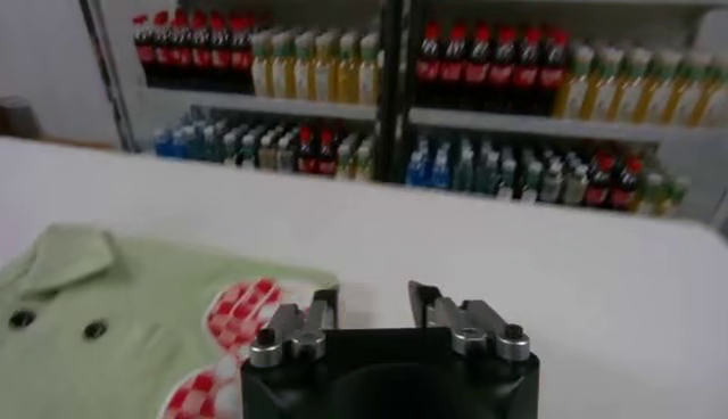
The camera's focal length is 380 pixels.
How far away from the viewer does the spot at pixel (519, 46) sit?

The depth of the spot at pixel (519, 46) is 1.085 m.

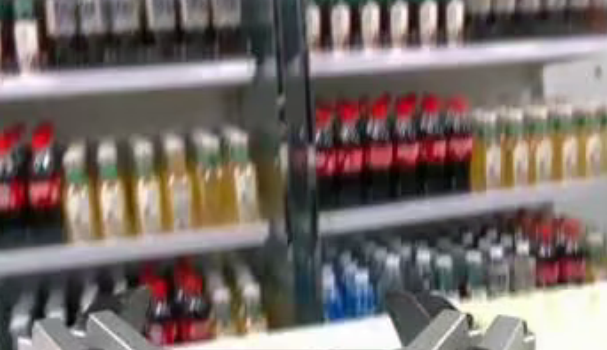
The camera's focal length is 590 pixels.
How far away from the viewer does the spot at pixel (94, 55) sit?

The depth of the spot at pixel (94, 55) is 1.195 m.

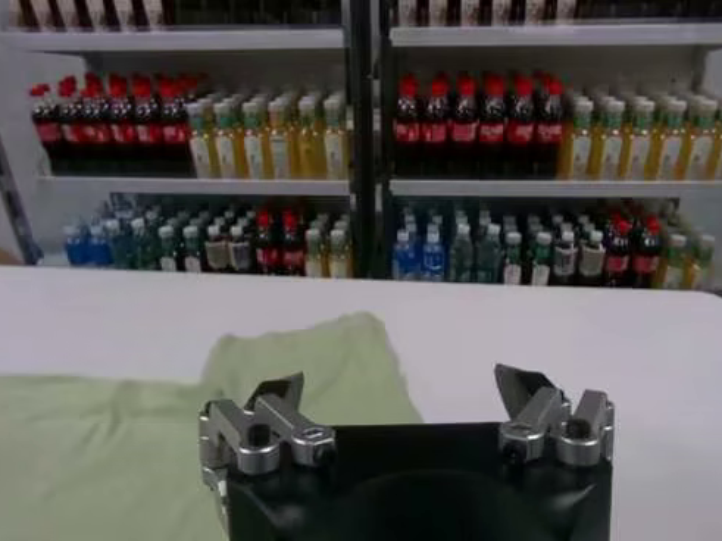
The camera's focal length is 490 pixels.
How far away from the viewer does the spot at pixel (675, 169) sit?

The depth of the spot at pixel (675, 169) is 1.173 m.

